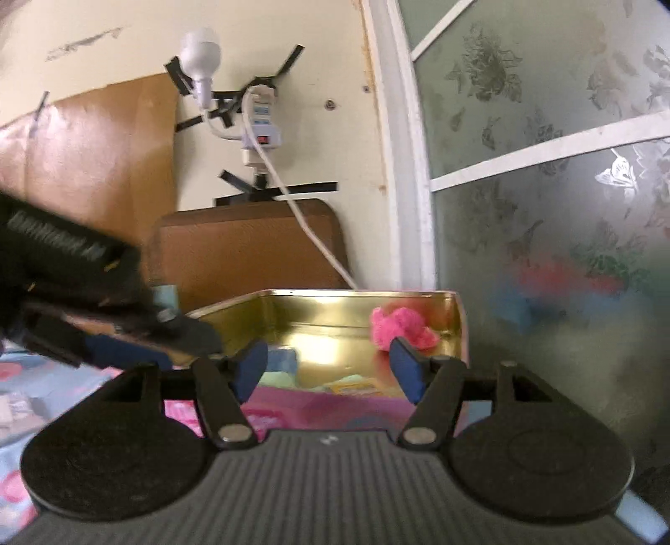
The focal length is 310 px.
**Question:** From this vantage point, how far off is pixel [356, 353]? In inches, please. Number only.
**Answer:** 15.1

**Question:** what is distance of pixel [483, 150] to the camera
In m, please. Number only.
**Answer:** 0.373

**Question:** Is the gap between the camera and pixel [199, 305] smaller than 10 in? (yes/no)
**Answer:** No.

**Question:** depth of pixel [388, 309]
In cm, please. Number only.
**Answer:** 42.6

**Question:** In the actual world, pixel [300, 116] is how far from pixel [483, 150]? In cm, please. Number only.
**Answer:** 35.6

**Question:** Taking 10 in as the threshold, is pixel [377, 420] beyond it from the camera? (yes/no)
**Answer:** No.

